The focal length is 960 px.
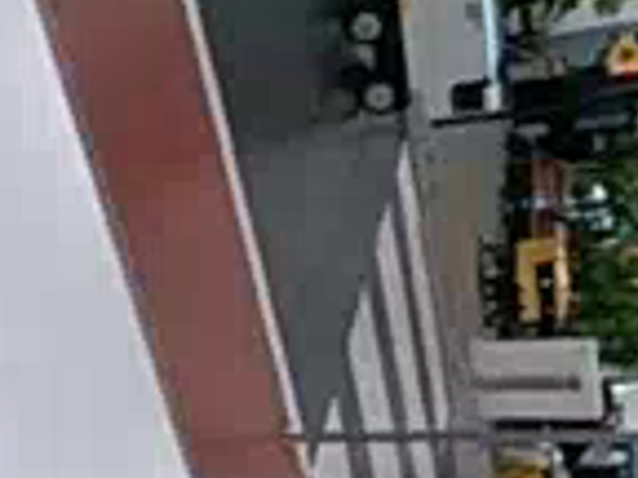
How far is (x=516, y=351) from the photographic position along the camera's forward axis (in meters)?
7.496

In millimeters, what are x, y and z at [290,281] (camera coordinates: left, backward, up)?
(125, -3827, -166)

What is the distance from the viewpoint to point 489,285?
30.941 feet

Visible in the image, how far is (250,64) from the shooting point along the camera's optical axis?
356.7cm

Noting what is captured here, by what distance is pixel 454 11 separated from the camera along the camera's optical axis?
5.033 meters

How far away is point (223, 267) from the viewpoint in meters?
3.059

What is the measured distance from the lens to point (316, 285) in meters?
4.234

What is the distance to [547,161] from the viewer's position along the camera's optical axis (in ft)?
45.228

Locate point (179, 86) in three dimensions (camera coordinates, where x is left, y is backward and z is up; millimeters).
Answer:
(412, -2832, 445)

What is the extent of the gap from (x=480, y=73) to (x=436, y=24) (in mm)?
321

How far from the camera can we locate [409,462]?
5.980 m

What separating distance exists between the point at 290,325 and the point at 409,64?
1896 millimetres

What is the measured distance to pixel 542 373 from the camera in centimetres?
750.5

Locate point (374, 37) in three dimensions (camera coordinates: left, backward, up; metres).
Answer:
(-0.244, -5.237, 1.024)

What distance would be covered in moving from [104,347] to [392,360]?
206.26 inches
